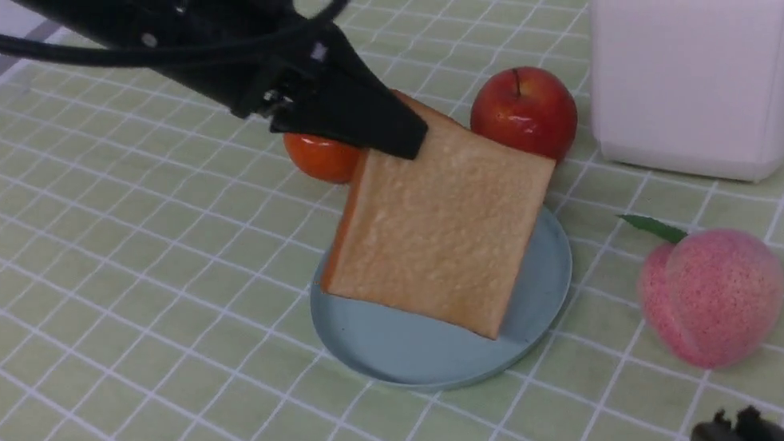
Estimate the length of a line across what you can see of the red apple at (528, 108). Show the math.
Real size ≈ 7.6 cm
Edge pixels: (478, 93), (577, 123)
Apparent size = sqrt((577 - 478)^2 + (123 - 93)^2) = 103 px
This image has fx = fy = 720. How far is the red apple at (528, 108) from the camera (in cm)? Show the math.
Depth = focal length * real size / apparent size = 720 * 7.6 / 103 = 53.1 cm
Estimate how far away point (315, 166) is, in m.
0.589
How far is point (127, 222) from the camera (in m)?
0.658
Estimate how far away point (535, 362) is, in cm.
46.6
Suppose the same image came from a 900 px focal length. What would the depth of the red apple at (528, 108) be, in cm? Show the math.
Depth = focal length * real size / apparent size = 900 * 7.6 / 103 = 66.4 cm
